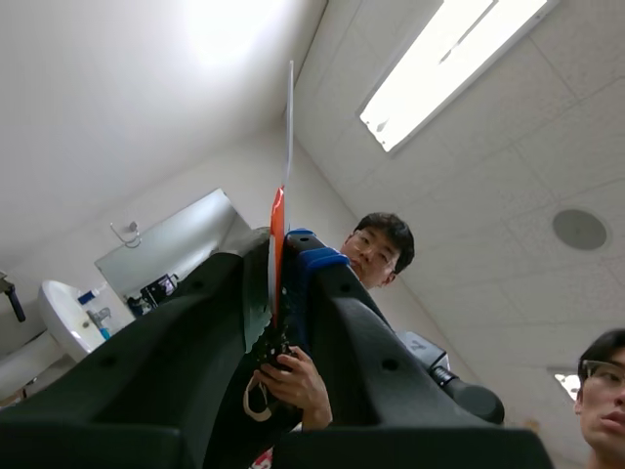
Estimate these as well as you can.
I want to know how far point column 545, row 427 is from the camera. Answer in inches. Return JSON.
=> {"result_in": 96.3}
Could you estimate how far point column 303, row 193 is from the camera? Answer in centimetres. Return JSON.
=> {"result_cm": 270.5}
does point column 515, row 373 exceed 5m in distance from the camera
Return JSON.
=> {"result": false}
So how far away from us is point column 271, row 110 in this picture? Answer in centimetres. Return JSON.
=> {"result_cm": 245.7}
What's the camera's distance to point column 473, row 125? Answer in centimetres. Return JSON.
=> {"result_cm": 157.9}
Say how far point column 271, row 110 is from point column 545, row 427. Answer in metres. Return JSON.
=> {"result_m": 2.709}
